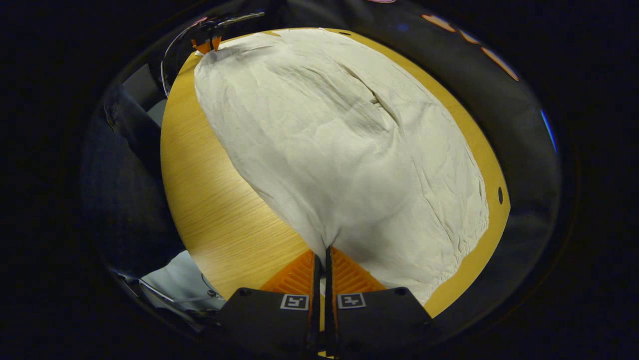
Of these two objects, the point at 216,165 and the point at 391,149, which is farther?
the point at 391,149

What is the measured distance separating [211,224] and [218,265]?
64 millimetres

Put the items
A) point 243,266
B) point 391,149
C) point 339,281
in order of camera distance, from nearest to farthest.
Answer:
point 339,281
point 243,266
point 391,149

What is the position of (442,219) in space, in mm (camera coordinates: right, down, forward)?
(186, 60, 188)

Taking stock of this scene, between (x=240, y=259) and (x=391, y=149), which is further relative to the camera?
(x=391, y=149)

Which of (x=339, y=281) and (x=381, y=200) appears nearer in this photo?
(x=339, y=281)

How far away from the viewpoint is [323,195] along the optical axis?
0.170m

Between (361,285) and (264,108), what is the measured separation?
22.9 centimetres

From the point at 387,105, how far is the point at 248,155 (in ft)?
0.719

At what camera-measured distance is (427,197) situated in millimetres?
190

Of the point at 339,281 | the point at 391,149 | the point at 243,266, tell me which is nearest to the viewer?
the point at 339,281

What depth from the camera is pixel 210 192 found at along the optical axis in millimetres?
165

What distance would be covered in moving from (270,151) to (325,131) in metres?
0.071

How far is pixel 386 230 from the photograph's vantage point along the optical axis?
17.3 centimetres

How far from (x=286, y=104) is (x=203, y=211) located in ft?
0.620

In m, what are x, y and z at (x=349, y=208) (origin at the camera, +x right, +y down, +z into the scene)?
(0.032, 0.030, 0.171)

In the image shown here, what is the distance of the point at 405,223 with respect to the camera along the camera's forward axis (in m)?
0.178

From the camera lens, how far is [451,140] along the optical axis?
226mm

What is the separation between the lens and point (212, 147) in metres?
0.171

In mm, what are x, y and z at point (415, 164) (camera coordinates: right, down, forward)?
(134, -32, 196)

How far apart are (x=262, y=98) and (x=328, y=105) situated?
9.3 centimetres

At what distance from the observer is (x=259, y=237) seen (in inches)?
6.49

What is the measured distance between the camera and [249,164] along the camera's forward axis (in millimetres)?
166
